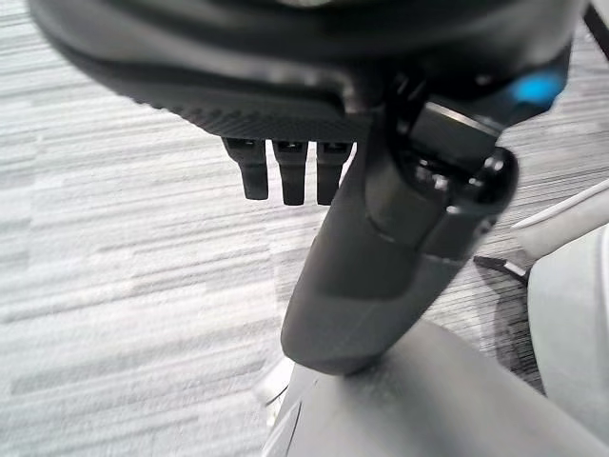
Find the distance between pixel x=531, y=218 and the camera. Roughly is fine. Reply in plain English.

46 cm from the camera.

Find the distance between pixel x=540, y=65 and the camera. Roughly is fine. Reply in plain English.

5 cm from the camera.

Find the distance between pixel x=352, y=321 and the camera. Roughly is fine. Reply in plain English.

8 cm from the camera.

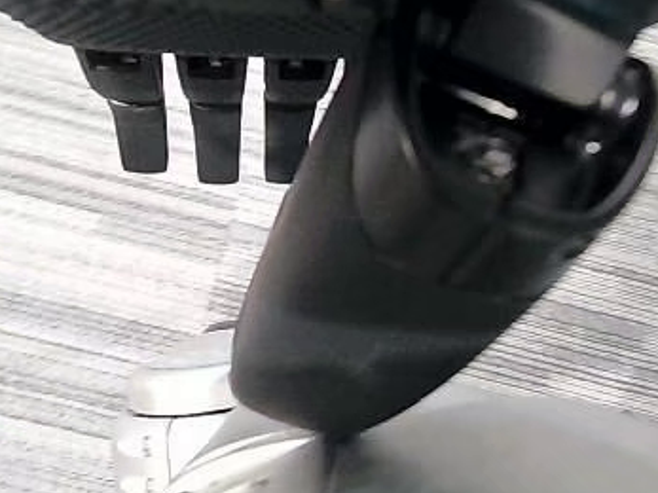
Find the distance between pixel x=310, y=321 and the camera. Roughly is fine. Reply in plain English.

9 cm from the camera.

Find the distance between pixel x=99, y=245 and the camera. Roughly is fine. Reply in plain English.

55 cm from the camera.

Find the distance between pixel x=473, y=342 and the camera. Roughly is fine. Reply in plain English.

8 cm from the camera.

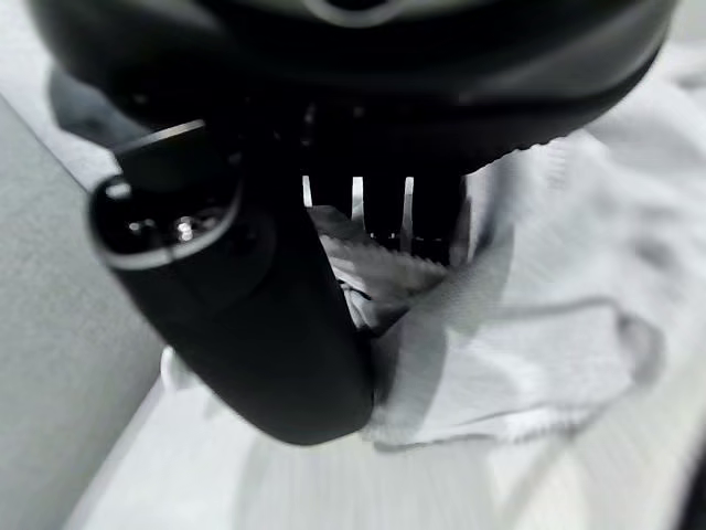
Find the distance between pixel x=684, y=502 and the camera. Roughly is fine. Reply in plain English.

11 cm from the camera.

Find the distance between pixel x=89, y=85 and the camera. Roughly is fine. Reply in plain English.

5 cm from the camera.

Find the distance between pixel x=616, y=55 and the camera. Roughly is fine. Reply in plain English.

5 cm from the camera.

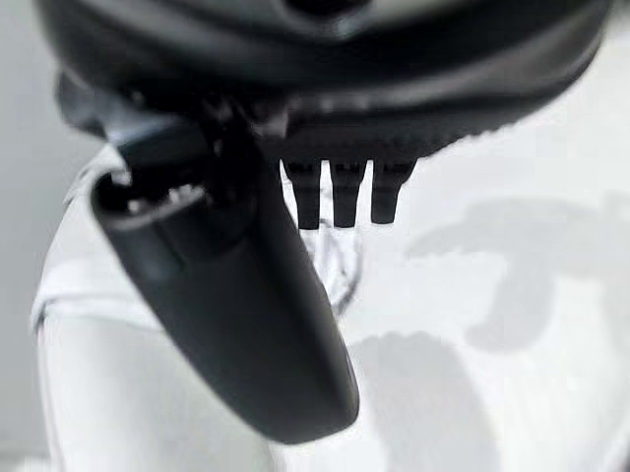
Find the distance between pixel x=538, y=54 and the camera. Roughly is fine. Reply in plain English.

6 cm from the camera.

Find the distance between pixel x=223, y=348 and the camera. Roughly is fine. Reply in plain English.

7 cm from the camera.

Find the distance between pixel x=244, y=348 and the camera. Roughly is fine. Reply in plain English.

8 cm from the camera.

